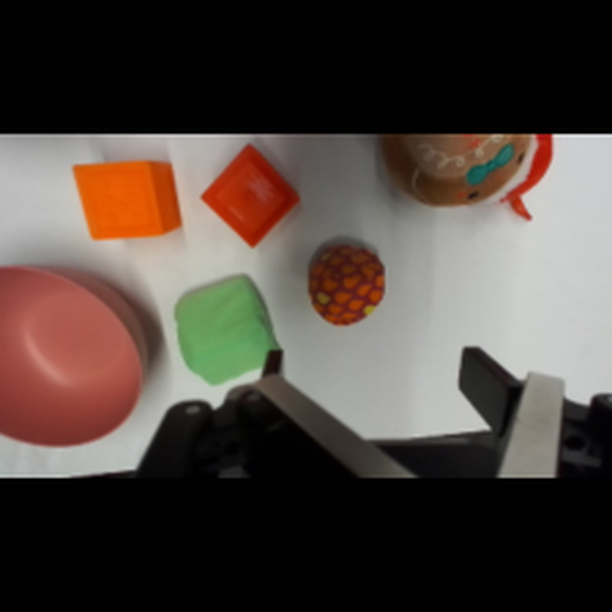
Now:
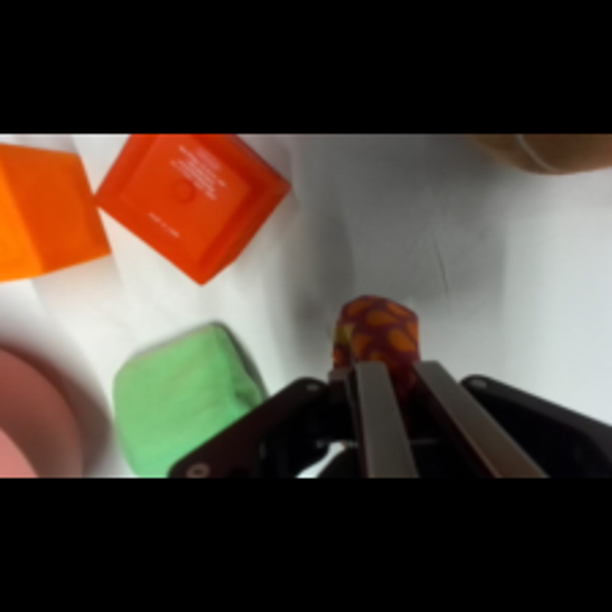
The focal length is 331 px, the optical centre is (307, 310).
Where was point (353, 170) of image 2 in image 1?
[334, 191]
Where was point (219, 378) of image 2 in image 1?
[248, 305]
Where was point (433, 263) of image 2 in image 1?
[374, 248]
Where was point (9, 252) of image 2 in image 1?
[145, 220]
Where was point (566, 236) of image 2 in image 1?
[445, 238]
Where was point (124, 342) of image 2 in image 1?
[180, 284]
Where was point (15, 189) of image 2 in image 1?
[153, 186]
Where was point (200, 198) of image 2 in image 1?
[258, 201]
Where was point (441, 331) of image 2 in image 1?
hidden
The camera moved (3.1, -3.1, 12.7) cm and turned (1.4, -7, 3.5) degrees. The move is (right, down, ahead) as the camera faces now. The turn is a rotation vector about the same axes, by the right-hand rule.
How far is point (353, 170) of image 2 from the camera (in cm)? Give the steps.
Match in image 1: (334, 191)
Lens distortion: small
With the camera's turn undone = (334, 191) rotated by (-1.4, 7, -3.5) degrees = (368, 196)
Parallax in y = 196 - 170 = 26 px
Pixels from centre = 196 - 310 = -114 px
Depth = (focal length * move down - pixels from centre * move ahead) / parallax = (331 * (-3.1) - (-114) * 12.7) / 26 = (-1026.1 - (-1447.8)) / 26 = 421.7 / 26 = 16.2 cm
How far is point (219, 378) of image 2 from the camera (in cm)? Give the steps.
Match in image 1: (248, 305)
Lens distortion: small
With the camera's turn undone = (248, 305) rotated by (-1.4, 7, -3.5) degrees = (289, 315)
Parallax in x = 289 - 219 = 70 px
Pixels from centre = 289 - 307 = -18 px
Depth = (focal length * move right - pixels from centre * move ahead) / parallax = (331 * 3.1 - (-18) * 12.7) / 70 = (1026.1 - (-228.6)) / 70 = 1254.7 / 70 = 17.9 cm
